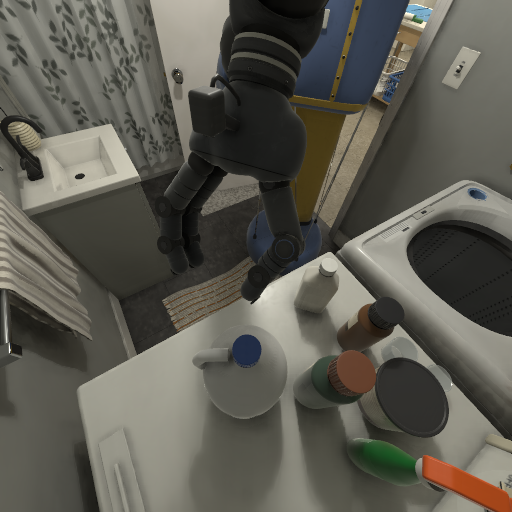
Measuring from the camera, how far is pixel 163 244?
0.27m

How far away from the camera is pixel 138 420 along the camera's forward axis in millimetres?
509

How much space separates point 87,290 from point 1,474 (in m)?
0.89

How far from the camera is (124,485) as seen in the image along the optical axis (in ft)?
1.47

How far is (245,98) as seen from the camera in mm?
193

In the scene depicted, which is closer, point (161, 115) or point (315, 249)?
point (315, 249)

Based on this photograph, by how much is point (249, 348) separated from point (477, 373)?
590 millimetres

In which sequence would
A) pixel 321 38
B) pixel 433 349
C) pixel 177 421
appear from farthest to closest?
pixel 321 38 → pixel 433 349 → pixel 177 421

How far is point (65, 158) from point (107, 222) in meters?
0.37

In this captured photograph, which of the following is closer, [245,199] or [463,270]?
[463,270]

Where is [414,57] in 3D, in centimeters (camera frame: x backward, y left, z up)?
(-100.6, -65.0, 81.5)

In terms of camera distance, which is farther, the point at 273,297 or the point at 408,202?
the point at 408,202

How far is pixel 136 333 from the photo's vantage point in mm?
1486

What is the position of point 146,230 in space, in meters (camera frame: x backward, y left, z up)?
(-1.287, 0.575, 0.134)

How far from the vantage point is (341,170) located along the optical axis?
247.9 centimetres

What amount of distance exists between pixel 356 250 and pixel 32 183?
1254mm

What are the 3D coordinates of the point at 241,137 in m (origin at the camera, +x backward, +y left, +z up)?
(-0.198, 0.012, 0.096)

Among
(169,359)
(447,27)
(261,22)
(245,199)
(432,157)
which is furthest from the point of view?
(245,199)

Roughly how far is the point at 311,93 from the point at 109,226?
1026 mm

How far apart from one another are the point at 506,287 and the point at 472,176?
46.0 cm

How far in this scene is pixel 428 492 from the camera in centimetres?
46.9

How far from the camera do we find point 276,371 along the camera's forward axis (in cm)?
39.3

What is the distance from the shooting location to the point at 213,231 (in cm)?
195.7
